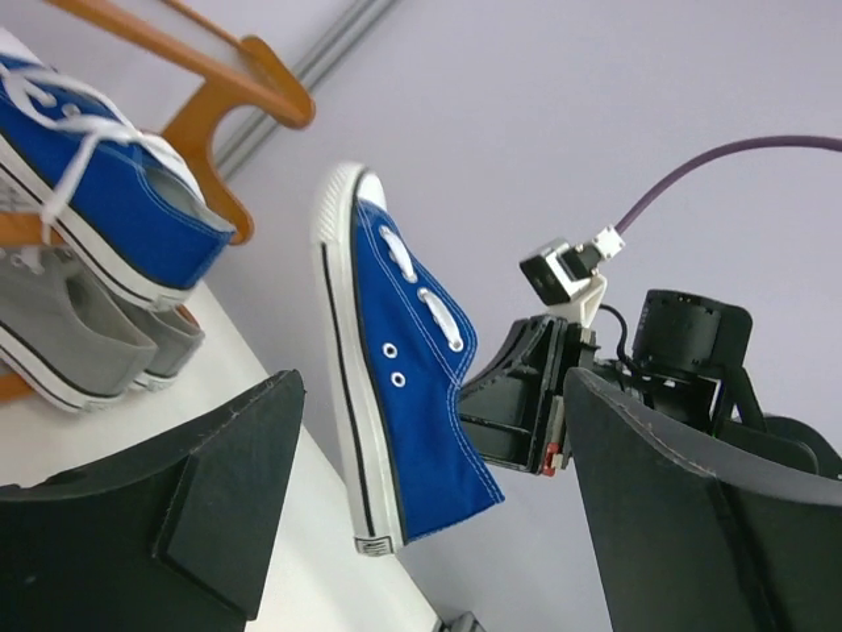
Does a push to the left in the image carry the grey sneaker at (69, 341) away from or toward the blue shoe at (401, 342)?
away from
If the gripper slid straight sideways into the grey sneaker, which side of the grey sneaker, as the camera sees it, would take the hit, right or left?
right
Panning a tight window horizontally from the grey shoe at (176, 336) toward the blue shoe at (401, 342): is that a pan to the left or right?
right
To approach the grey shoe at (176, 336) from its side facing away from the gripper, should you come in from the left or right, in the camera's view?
left
